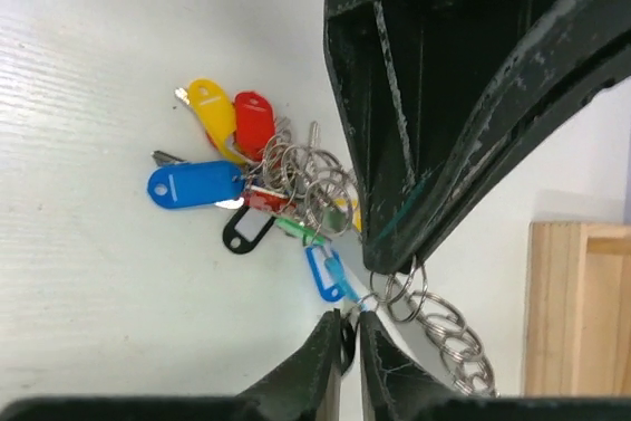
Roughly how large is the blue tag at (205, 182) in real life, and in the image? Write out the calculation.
True size ≈ 4.9 cm
Opposite edges: (147, 189), (242, 178)
Size in pixels = sqrt((242 - 147)^2 + (189 - 178)^2) = 96 px
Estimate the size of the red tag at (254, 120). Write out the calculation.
True size ≈ 3.8 cm
Opposite edges: (254, 91), (256, 159)
Size in pixels = sqrt((256 - 254)^2 + (159 - 91)^2) = 68 px
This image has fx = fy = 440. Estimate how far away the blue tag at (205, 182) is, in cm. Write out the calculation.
Depth = focal length * true size / size in pixels = 440 * 4.9 / 96 = 22.5 cm
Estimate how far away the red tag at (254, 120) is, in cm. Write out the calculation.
Depth = focal length * true size / size in pixels = 440 * 3.8 / 68 = 24.6 cm
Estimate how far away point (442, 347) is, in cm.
15.2
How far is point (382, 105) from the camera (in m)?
0.128
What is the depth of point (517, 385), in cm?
44.3
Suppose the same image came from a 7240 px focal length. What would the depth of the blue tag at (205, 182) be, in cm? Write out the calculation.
Depth = focal length * true size / size in pixels = 7240 * 4.9 / 96 = 369.5 cm
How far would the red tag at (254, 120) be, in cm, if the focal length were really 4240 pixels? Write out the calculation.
Depth = focal length * true size / size in pixels = 4240 * 3.8 / 68 = 236.9 cm
